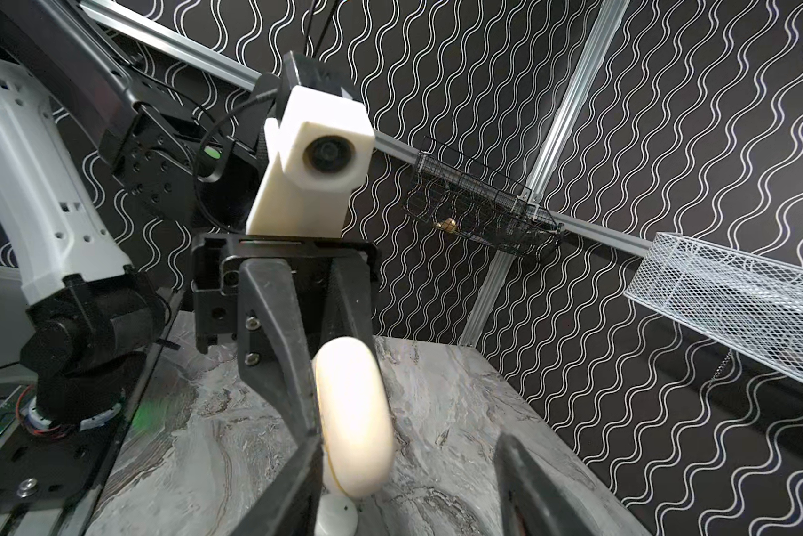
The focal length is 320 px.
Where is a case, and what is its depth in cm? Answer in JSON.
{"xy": [355, 416], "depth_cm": 11.3}
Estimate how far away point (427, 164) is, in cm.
68.6
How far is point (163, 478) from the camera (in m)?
0.314
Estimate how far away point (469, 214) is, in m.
0.812
